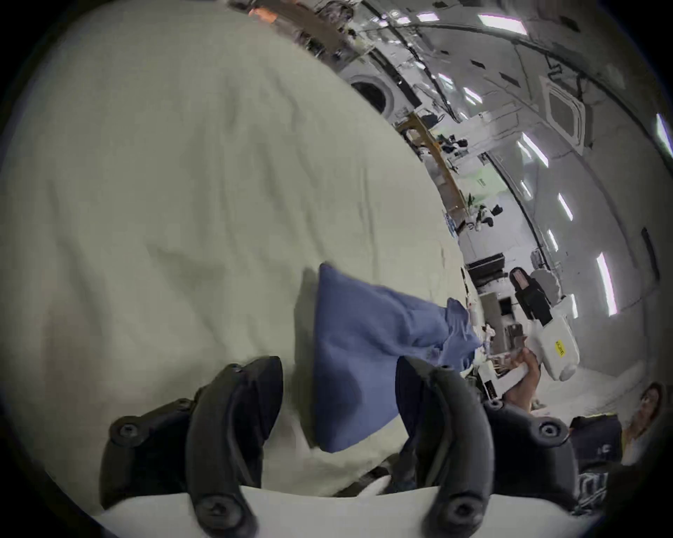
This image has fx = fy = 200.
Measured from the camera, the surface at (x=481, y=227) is 344.5 cm away.
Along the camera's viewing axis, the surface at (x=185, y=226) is 8.5 cm out.
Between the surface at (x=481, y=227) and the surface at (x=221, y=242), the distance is 464.5 cm.
